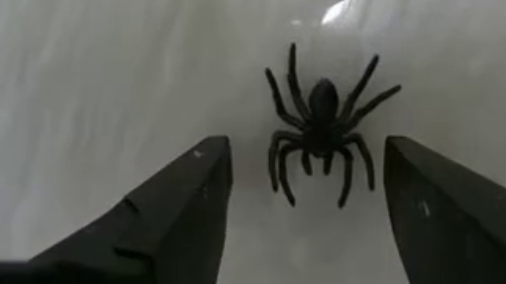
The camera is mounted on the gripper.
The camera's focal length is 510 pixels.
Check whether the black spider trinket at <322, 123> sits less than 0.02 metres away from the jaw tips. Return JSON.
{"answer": true}
